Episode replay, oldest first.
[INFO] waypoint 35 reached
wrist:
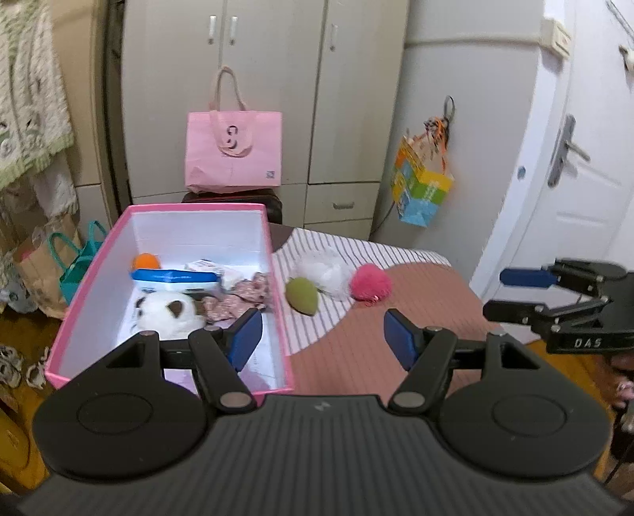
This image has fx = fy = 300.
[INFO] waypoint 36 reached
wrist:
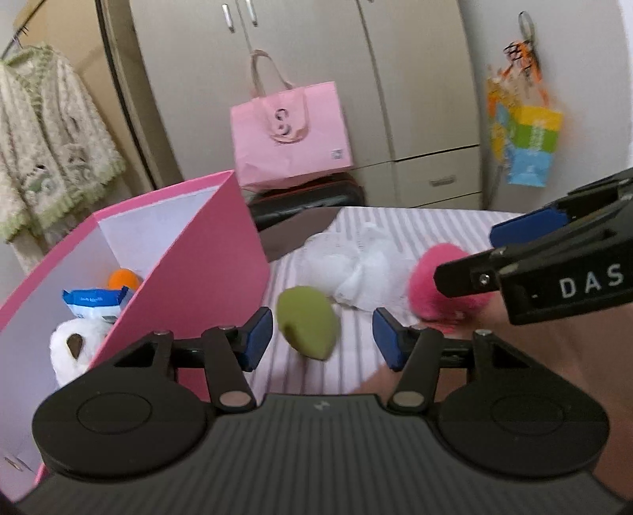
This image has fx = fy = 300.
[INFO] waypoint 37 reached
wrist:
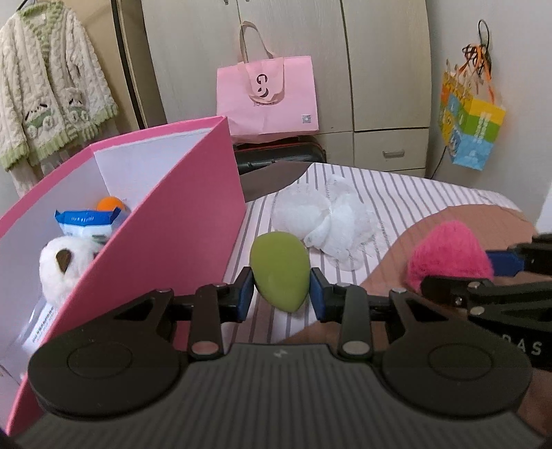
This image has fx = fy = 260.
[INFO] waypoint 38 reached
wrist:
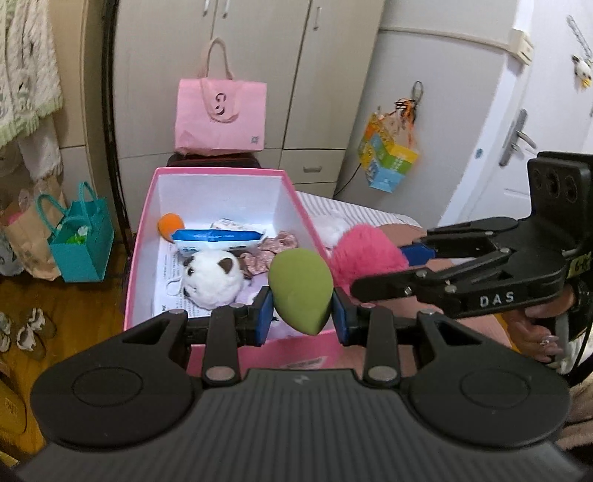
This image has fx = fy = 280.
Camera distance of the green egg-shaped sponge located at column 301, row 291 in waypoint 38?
146 mm
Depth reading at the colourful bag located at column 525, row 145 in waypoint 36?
501 mm
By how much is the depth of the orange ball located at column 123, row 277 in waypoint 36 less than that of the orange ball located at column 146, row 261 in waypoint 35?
93 mm
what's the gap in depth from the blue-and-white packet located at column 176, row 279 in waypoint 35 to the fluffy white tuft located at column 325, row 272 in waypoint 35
110 mm
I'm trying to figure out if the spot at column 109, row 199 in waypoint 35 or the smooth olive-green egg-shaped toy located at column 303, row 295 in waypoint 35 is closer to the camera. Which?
the smooth olive-green egg-shaped toy located at column 303, row 295 in waypoint 35
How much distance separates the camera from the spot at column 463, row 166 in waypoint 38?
737 mm
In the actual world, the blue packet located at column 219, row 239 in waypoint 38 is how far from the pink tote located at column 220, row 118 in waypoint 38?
679 mm
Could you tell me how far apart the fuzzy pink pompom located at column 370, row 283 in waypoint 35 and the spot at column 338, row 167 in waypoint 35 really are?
854 mm
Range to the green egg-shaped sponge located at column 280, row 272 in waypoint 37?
147 mm
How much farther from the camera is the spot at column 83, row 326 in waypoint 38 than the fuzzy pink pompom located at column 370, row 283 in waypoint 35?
402 mm
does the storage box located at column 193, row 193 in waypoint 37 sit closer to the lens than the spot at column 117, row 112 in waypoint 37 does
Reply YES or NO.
YES
